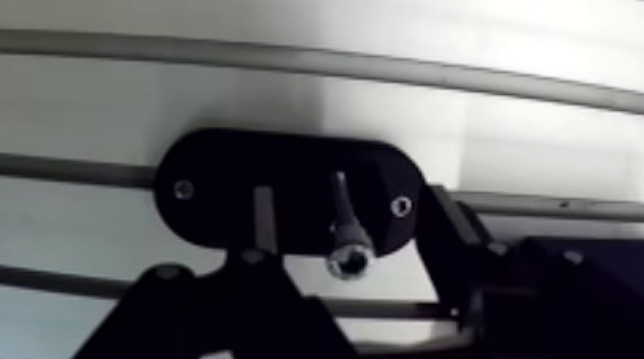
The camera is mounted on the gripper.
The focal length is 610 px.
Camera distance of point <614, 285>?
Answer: 13.0 centimetres
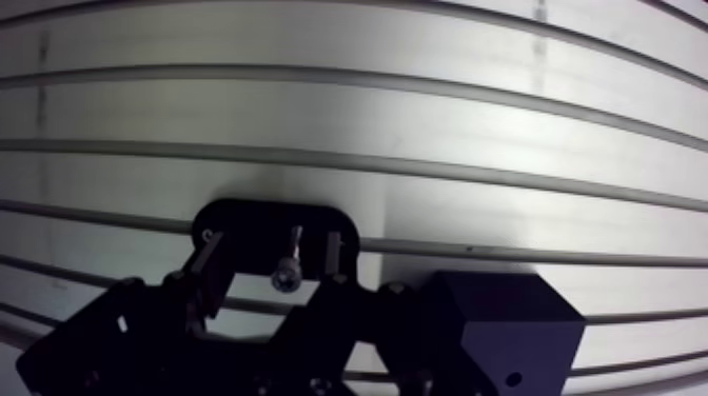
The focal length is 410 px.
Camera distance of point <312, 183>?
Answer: 24.1 centimetres
